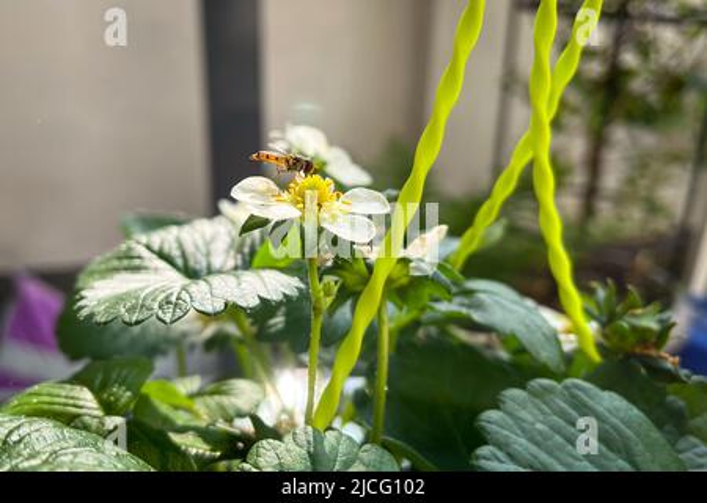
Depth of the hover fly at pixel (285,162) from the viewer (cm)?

18.9 cm.

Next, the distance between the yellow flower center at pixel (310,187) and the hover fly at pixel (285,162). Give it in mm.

16 mm.

